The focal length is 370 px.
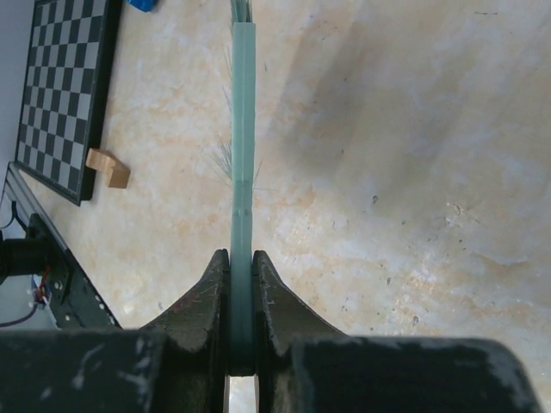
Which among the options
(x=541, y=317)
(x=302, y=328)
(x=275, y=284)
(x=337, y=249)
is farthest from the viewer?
(x=337, y=249)

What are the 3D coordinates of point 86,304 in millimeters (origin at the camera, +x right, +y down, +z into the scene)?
(-279, 144, 530)

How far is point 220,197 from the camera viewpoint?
362 millimetres

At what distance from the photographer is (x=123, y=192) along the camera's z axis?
0.477 meters

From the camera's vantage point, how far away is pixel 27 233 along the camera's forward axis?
64.8 cm

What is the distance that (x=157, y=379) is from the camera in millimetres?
35

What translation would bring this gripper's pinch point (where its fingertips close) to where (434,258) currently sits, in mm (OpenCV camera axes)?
(112, 11, 91)

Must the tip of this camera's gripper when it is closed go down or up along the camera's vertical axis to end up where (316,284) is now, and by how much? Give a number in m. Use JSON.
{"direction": "down", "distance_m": 0.039}

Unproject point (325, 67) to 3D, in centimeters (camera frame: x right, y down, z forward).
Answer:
(3.9, -10.9, 29.3)

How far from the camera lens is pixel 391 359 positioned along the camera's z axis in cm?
3.5

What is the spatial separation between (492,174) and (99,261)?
48.7 centimetres

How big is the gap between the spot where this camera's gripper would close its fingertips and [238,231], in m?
0.012

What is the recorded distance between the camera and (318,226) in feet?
0.958

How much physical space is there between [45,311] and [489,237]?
2.239 ft

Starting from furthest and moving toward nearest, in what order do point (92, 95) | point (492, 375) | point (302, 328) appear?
point (92, 95) > point (302, 328) > point (492, 375)

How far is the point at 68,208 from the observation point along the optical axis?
0.587 meters

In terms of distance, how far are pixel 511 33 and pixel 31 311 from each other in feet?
2.595

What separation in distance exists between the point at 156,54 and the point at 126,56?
0.239ft

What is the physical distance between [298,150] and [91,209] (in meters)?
0.372

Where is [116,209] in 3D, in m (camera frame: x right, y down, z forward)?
(-0.214, 0.004, 0.489)

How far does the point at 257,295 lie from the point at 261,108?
0.256 meters

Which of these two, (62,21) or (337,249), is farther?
(62,21)

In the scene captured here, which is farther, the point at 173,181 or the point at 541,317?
the point at 173,181

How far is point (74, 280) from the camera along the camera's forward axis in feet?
1.829

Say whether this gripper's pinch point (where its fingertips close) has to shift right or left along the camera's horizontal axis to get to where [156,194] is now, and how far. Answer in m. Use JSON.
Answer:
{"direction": "left", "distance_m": 0.128}

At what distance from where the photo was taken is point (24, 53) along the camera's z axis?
27.18 inches

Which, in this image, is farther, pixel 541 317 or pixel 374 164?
pixel 374 164
